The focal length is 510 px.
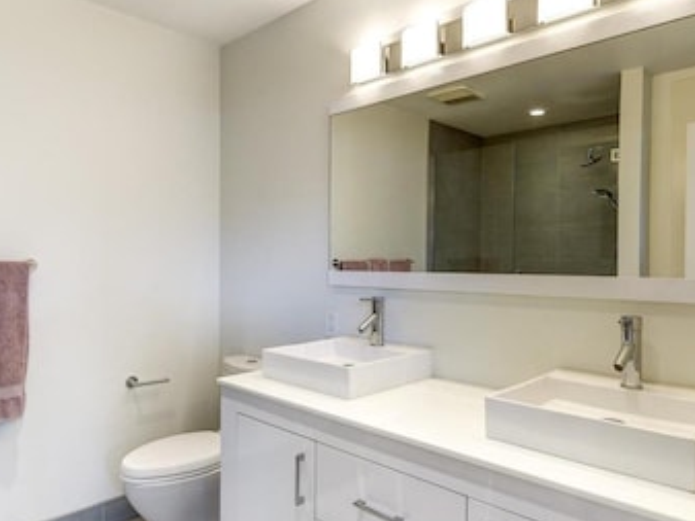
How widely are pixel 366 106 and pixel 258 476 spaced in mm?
1463

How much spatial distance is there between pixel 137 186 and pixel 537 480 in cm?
225

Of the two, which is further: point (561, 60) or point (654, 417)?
point (561, 60)

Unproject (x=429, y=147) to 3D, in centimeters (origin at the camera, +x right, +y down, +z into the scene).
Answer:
(32, -42, 196)

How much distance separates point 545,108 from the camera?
1613mm

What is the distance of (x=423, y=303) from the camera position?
1915 mm

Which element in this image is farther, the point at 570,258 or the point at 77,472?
the point at 77,472

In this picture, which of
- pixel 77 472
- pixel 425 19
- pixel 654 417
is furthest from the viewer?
pixel 77 472

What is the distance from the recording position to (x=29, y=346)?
7.25 ft

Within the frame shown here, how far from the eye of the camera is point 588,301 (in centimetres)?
150

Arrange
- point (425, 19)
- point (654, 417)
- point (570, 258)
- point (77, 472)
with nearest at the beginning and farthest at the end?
point (654, 417) < point (570, 258) < point (425, 19) < point (77, 472)

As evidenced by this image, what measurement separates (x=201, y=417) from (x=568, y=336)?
200cm

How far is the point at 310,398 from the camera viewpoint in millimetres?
1550

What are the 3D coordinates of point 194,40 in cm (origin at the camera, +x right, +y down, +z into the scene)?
(-80, -115, 277)

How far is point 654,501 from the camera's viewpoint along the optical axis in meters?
0.90

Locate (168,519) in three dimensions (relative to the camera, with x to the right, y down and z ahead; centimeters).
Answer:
(-73, 107, 207)

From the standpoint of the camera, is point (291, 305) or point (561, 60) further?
point (291, 305)

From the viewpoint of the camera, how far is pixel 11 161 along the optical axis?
2.19 m

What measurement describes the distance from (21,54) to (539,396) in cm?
242

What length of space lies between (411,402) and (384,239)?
2.41ft

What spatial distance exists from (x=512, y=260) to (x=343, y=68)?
3.72 feet

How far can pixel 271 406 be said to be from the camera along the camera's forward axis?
161 cm

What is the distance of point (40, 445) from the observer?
88.2 inches
